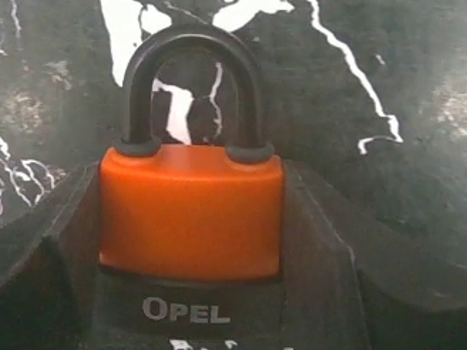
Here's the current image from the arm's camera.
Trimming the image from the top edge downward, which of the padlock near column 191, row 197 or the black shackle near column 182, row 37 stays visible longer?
the padlock
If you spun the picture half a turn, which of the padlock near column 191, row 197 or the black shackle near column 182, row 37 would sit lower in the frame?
the black shackle
